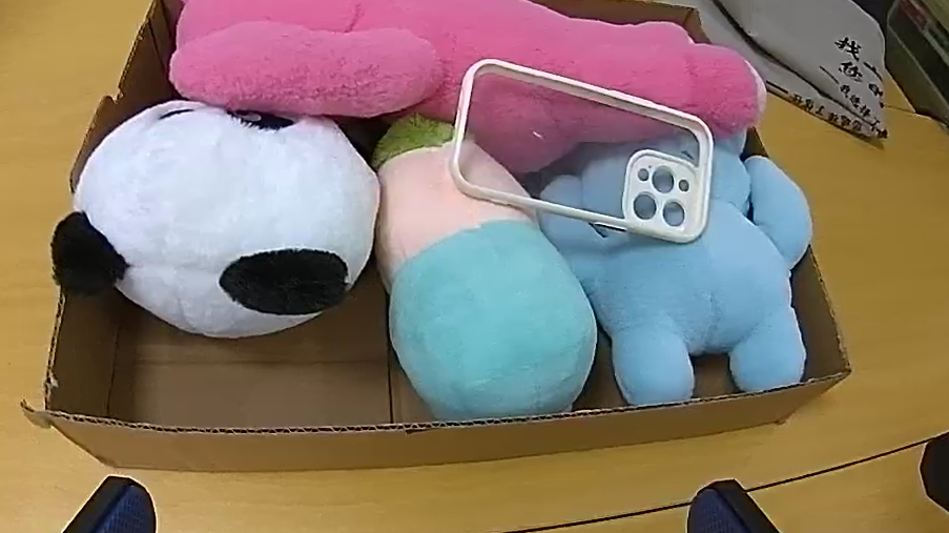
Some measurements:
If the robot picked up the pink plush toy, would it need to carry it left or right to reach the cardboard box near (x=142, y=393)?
left
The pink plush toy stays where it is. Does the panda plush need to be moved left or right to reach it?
right
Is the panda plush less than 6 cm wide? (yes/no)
no
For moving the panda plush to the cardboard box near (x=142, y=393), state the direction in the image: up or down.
down
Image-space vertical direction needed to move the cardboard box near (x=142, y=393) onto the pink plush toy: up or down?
up
